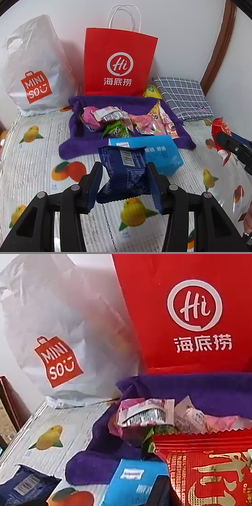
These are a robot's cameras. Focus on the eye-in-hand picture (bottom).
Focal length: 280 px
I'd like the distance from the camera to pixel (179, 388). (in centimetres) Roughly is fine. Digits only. 48
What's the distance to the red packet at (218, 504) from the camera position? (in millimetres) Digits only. 94
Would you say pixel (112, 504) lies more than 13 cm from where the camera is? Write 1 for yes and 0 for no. 1
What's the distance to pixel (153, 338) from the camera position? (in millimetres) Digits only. 472
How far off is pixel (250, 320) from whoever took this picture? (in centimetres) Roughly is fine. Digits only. 38
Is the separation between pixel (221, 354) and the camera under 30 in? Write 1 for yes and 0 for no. 1
